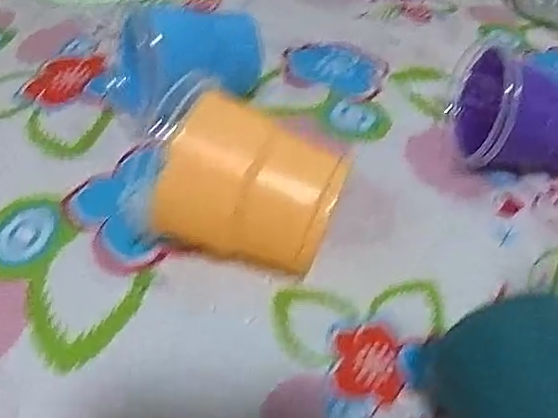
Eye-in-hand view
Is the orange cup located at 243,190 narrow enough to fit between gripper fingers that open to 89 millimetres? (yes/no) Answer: Yes
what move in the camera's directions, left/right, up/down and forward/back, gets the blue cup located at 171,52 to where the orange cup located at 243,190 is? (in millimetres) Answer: Right 54 millimetres, then down 86 millimetres, then back 57 millimetres
